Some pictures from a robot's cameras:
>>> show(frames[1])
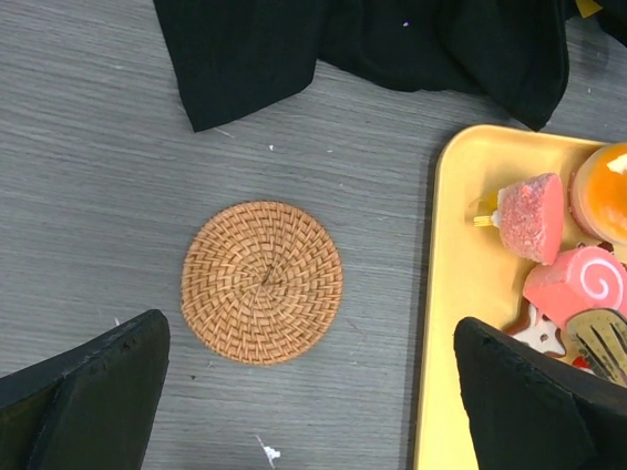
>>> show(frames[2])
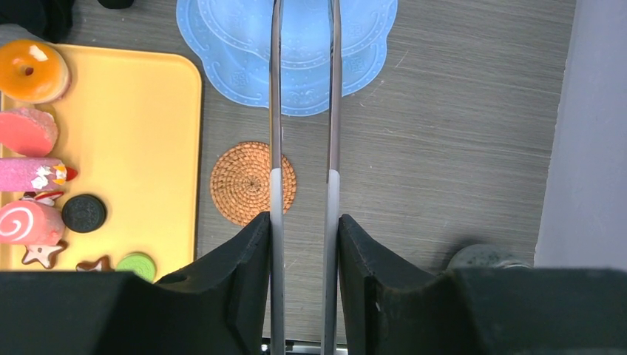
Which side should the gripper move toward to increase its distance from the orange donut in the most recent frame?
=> Right
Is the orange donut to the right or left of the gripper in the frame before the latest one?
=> Right
